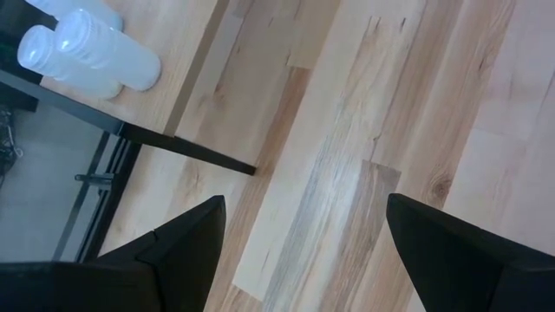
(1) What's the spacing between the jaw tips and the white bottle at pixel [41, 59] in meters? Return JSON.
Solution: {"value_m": 0.211}
